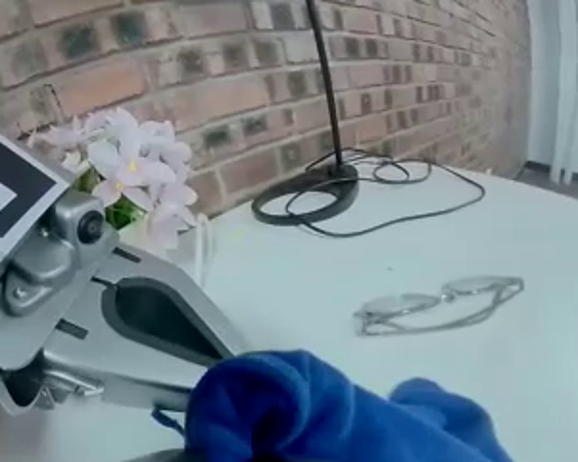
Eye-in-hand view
Subtracting the depth of the spot at pixel (200, 461) from that of the spot at pixel (77, 219) gives 0.038 metres.
Along the camera's viewing axis, the cloth @ (390, 428) is 0.099 metres out.
The vector from the spot at pixel (77, 219) to the cloth @ (390, 428) has a length of 0.165 metres.
A string stretched from the spot at pixel (200, 461) to the spot at pixel (169, 277) would measure 0.108 metres.
